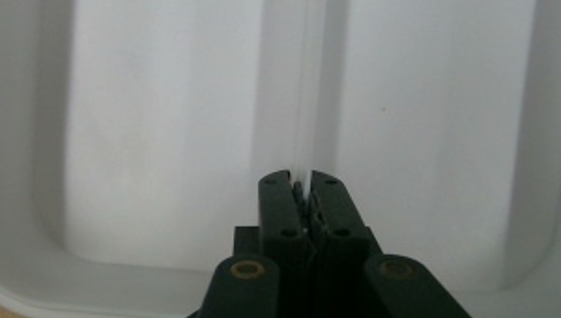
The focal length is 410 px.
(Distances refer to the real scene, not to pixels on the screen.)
Question: Measure how far the spot at pixel x=172, y=55 and the spot at pixel x=333, y=139 are from each other.
Answer: About 8.6 centimetres

Question: i need the depth for the spot at pixel x=172, y=55
Answer: About 19.2 centimetres

Question: What's the distance from my viewpoint to the spot at pixel x=191, y=116?
Answer: About 19.1 centimetres

Question: Tell me the distance between the camera and the spot at pixel x=199, y=96.
Answer: About 19.2 centimetres

